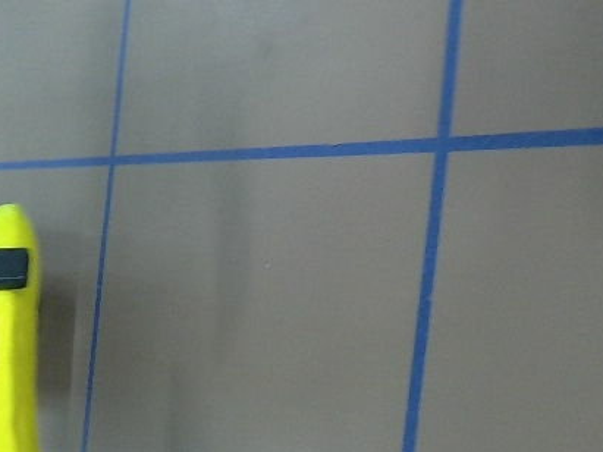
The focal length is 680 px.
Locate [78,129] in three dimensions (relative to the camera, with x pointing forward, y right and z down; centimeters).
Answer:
(76.2, -25.3, -10.9)

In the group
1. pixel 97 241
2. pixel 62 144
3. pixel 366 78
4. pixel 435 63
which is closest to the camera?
pixel 435 63

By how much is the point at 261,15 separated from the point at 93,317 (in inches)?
14.04

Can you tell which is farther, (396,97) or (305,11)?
(305,11)

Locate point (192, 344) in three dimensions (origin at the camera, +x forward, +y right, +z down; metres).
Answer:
(0.604, -0.098, 0.107)

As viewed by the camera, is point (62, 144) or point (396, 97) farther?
point (62, 144)

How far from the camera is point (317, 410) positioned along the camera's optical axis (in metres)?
0.51

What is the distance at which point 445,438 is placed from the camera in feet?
1.44

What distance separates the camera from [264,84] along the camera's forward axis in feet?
1.91

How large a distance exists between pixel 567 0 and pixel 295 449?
36.3cm

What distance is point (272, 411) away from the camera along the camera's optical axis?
1.760 feet

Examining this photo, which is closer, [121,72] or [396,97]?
[396,97]

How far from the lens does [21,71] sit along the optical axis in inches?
33.84

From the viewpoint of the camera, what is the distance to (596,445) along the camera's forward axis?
15.11 inches

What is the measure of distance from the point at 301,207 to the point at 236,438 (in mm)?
200

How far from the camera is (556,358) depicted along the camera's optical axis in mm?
402

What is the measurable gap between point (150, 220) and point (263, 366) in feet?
0.67

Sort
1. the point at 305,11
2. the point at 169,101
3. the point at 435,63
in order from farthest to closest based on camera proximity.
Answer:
the point at 169,101, the point at 305,11, the point at 435,63

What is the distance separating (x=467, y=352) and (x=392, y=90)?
0.19 meters

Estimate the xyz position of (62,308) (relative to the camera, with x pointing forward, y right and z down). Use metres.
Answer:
(0.746, -0.268, 0.093)

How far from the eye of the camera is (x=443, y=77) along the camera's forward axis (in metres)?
0.47

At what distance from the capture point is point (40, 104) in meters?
0.82

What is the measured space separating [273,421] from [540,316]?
9.09 inches
